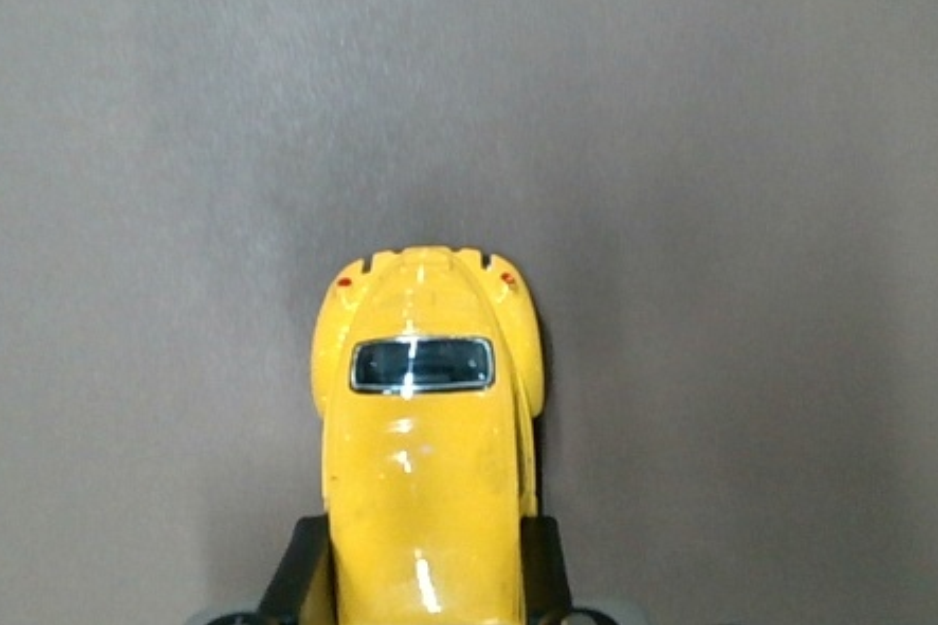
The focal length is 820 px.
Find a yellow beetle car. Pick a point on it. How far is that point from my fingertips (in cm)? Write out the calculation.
Where the fingertips would meet: at (429, 556), depth ~ 16.4 cm
Yellow beetle car: at (424, 369), depth ~ 14.6 cm
Forward = object depth - fingertip depth = 14.6 - 16.4 = -1.8 cm
Right of the fingertips ~ 0.0 cm
Down from the fingertips ~ -4.0 cm
Total distance = sqrt(forward**2 + right**2 + down**2) = sqrt((-1.8)**2 + 0.0**2 + (-4.0)**2) = 4.4 cm
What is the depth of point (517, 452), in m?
0.15
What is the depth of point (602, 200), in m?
0.18
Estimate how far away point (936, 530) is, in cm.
18.4
